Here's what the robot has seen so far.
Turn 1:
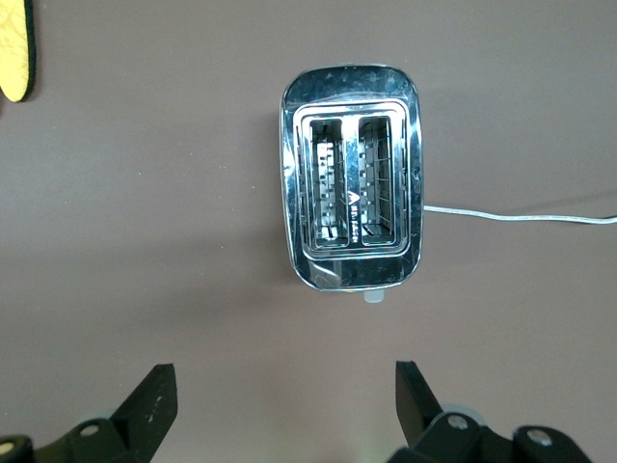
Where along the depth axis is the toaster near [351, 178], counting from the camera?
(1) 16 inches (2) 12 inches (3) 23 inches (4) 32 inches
(1)
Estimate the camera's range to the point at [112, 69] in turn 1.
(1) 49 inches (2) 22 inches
(2)
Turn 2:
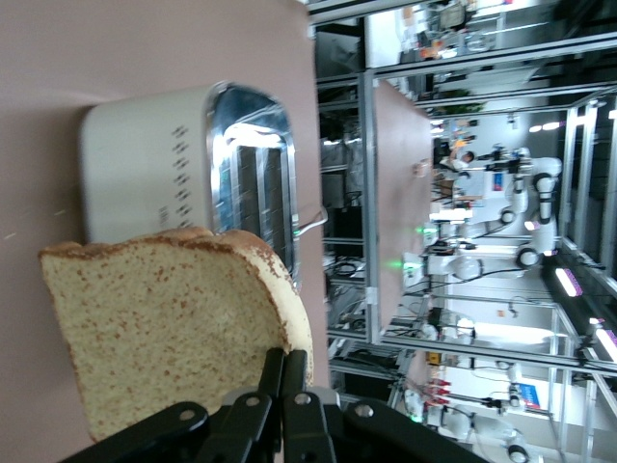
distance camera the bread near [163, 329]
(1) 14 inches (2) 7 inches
(2)
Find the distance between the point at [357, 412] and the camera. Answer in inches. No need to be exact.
4 inches
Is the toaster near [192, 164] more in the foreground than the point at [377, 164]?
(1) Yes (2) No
(1)
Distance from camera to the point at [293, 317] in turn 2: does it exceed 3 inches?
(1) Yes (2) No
(1)
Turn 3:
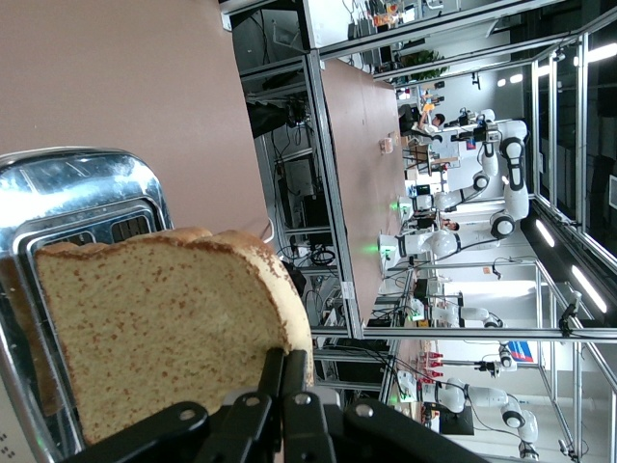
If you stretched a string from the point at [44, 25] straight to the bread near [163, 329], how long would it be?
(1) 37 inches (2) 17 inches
(2)
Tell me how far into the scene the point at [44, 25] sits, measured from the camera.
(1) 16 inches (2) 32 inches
(1)
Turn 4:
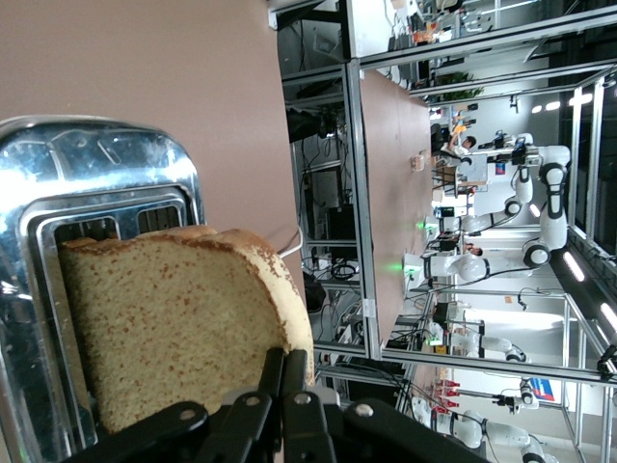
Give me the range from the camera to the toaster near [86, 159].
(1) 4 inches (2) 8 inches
(2)
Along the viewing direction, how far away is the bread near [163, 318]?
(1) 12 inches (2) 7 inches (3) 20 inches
(2)
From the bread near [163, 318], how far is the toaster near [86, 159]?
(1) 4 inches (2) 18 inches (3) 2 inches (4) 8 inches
(1)
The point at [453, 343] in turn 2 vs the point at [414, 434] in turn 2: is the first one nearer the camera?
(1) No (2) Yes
(1)
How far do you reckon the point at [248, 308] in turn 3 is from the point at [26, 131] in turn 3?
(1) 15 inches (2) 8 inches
(1)
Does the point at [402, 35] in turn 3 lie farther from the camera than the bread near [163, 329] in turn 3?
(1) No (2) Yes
(2)
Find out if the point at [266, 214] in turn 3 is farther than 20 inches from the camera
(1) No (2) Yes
(2)
